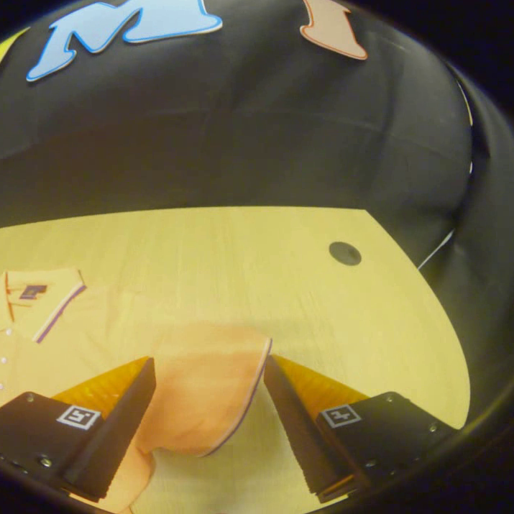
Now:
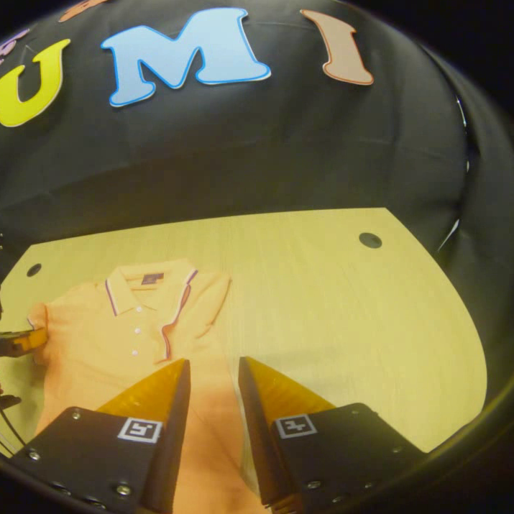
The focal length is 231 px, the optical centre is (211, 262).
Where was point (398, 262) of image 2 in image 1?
[378, 283]
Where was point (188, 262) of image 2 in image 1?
[76, 272]
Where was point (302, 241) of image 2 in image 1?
[241, 247]
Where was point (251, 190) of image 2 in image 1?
[181, 174]
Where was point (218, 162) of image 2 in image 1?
[138, 137]
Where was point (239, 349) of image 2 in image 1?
hidden
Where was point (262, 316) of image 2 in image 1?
hidden
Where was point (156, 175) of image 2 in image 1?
[64, 155]
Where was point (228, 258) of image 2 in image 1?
[127, 269]
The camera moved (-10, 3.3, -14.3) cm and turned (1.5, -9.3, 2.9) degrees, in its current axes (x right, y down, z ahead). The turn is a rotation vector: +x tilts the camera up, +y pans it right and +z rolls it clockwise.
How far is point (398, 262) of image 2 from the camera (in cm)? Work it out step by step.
In image 1: (378, 283)
Lens distortion: too large to triangulate
Estimated depth ≈ 36.2 cm
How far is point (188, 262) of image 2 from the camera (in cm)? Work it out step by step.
In image 1: (76, 272)
Lens distortion: too large to triangulate
Estimated depth ≈ 47.1 cm
